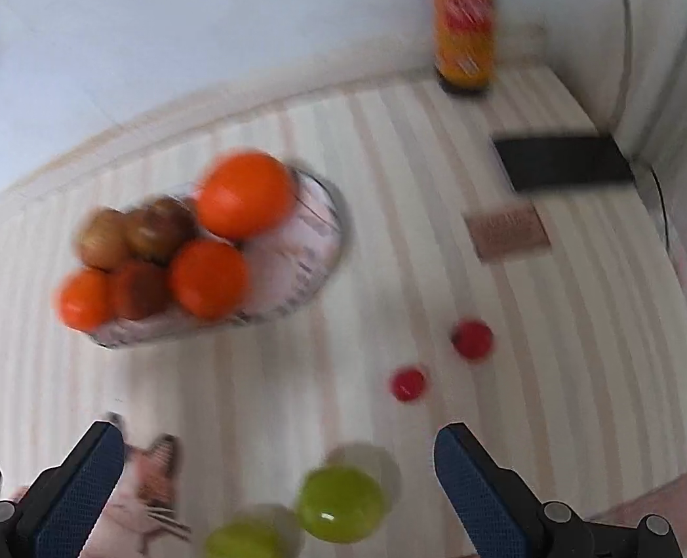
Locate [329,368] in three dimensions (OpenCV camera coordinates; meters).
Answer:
(-0.010, 0.070, 0.317)

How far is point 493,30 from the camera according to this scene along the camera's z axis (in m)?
0.335

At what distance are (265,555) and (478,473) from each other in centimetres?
21.8

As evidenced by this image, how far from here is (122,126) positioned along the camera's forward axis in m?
0.426

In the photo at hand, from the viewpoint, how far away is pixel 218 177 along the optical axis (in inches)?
12.27

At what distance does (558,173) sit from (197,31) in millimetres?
388

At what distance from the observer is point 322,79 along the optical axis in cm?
43.2

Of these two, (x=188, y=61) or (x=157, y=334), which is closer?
(x=157, y=334)

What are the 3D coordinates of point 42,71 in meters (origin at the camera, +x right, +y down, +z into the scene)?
(-0.314, -0.241, 0.311)

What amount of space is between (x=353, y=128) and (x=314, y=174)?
72mm

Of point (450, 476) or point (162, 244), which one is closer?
point (450, 476)

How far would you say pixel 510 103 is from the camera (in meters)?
0.408

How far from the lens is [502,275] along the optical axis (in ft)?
1.081

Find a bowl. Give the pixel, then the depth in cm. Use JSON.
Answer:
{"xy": [319, 256], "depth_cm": 34.0}

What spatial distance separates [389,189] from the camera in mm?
379

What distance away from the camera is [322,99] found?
444mm

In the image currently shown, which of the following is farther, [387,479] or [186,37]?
[186,37]

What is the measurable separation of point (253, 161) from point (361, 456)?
9.78 inches
